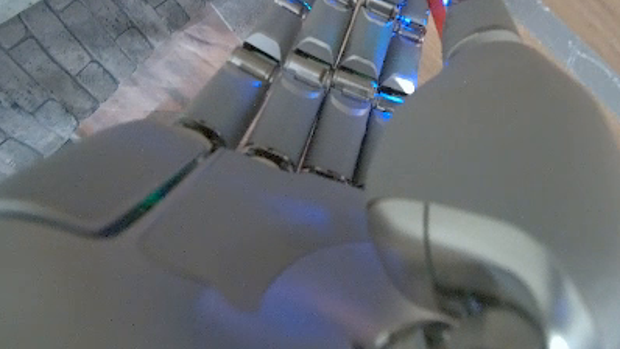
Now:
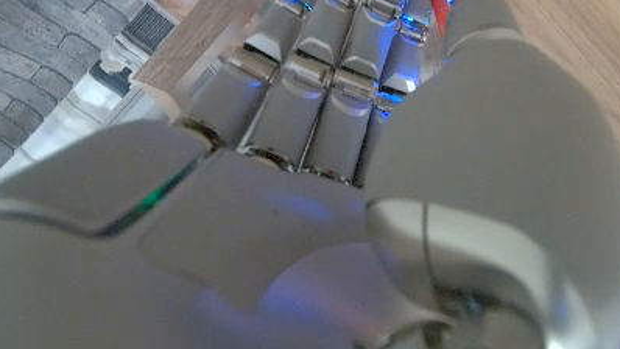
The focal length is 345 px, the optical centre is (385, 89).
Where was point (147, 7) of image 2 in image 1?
[68, 142]
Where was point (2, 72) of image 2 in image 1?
out of view
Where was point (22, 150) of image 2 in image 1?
out of view
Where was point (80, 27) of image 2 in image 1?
out of view
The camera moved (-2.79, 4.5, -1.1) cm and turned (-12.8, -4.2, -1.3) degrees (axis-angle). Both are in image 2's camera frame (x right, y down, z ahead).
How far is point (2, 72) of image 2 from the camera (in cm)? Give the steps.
In image 1: out of view, so can't triangulate
Depth ≈ 35.3 cm
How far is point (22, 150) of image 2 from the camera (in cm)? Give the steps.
In image 1: out of view, so can't triangulate
Depth ≈ 37.5 cm
